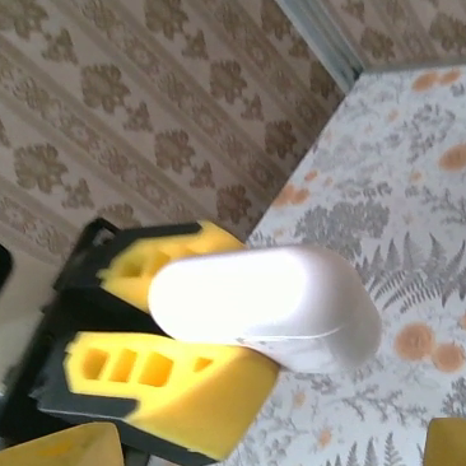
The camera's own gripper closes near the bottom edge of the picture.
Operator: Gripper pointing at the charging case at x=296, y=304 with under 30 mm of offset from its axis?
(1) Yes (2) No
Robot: 1
